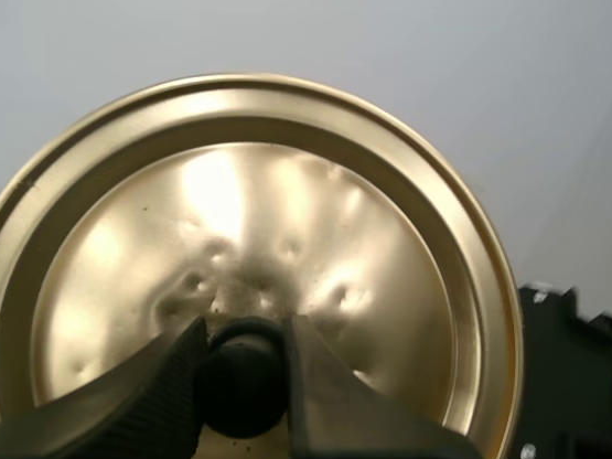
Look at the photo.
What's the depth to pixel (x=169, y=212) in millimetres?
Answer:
167 mm
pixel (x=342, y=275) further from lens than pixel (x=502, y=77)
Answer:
No
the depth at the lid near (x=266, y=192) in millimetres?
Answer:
171 mm
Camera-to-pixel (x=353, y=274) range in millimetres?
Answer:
171 mm
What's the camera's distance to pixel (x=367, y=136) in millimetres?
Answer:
168 mm
